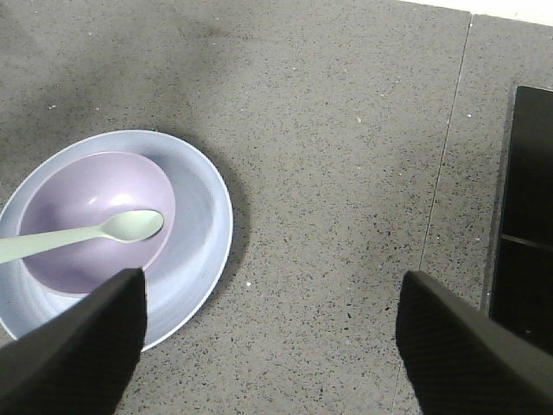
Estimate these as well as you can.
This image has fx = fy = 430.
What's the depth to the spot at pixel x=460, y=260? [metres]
0.38 m
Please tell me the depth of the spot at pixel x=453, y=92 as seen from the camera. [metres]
0.48 m
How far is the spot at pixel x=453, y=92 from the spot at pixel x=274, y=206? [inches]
9 in
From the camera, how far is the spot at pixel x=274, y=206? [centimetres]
42 cm
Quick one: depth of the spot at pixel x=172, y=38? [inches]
22 in
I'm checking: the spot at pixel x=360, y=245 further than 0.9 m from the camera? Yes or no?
No
